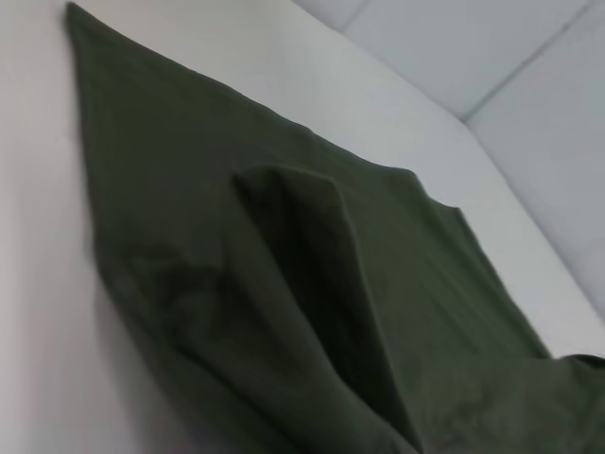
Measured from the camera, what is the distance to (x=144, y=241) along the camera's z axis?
0.970 ft

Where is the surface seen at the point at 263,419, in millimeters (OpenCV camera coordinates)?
(-15, 88, 269)

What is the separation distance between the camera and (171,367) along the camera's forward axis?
0.257 metres

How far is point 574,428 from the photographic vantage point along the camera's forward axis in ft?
1.656

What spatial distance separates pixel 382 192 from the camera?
0.607 meters

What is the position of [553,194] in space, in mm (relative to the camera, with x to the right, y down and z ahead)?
(465, -66, 1051)

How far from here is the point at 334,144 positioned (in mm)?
605

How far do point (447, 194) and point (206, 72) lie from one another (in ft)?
1.319

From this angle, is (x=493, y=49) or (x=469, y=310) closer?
(x=469, y=310)

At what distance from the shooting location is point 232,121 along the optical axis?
1.563 ft

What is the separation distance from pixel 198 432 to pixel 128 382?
0.038 meters

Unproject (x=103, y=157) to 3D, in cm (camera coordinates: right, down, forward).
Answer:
(-10.9, -4.1, 32.8)

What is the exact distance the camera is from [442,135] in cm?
100.3

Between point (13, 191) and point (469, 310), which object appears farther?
point (469, 310)

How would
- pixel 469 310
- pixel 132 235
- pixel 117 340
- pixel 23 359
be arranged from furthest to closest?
pixel 469 310 → pixel 132 235 → pixel 117 340 → pixel 23 359

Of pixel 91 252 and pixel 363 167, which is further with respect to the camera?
pixel 363 167

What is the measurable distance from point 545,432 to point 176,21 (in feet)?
1.580

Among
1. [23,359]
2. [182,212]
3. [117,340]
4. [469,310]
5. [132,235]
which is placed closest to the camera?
[23,359]

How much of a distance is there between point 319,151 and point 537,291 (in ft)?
1.280

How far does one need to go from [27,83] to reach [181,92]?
13.3 cm

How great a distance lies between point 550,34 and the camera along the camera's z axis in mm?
1115

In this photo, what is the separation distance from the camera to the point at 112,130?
35.2 centimetres

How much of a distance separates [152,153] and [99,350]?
15.4 centimetres
